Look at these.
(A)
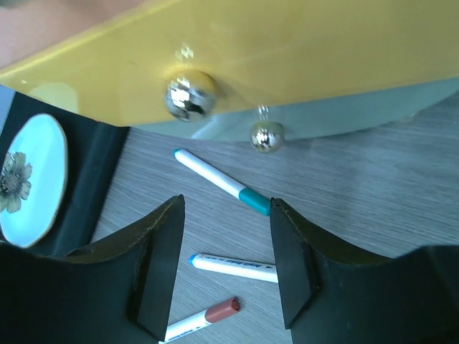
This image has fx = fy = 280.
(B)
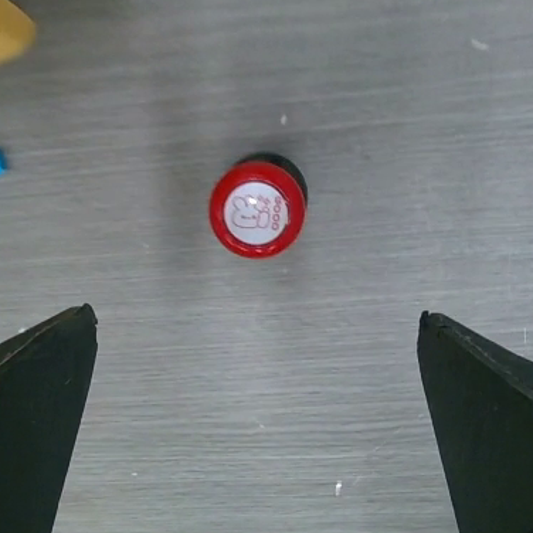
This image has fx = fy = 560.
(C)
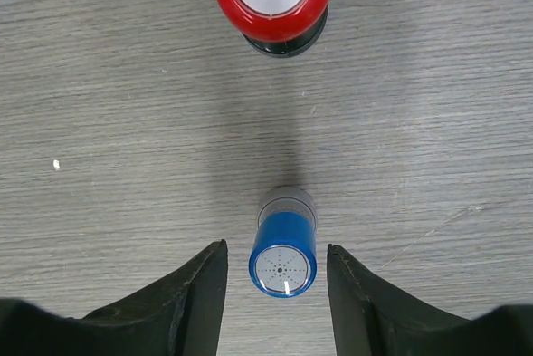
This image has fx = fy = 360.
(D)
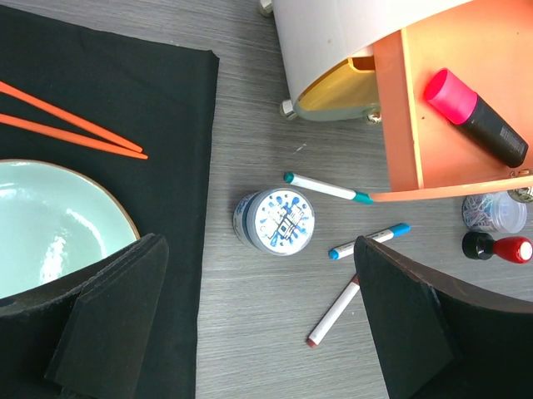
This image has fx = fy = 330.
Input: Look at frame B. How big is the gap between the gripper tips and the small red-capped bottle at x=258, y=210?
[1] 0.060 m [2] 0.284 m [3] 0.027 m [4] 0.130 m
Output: [1]
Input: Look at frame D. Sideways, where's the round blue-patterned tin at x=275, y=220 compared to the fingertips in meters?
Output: right by 0.012 m
